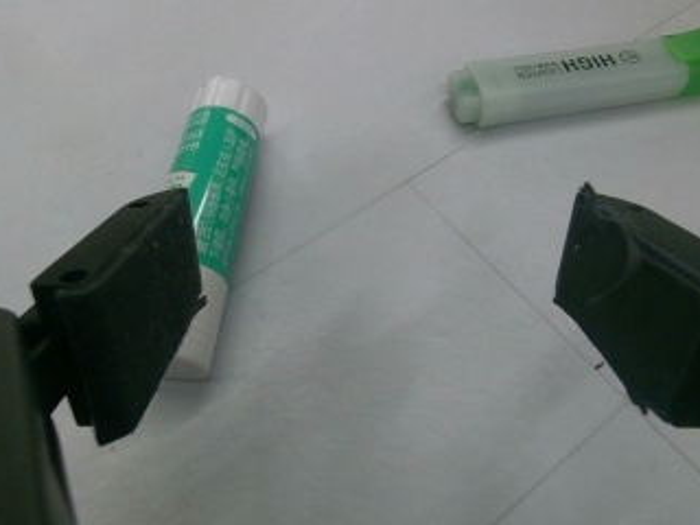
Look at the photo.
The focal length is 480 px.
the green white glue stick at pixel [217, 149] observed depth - 14.3cm
